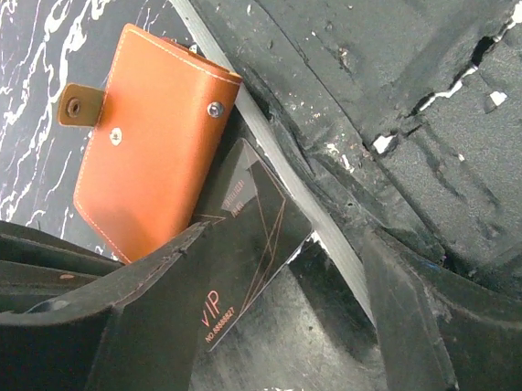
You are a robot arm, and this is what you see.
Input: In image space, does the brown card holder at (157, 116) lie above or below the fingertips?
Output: Above.
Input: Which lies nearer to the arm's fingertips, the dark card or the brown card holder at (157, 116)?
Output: The dark card.
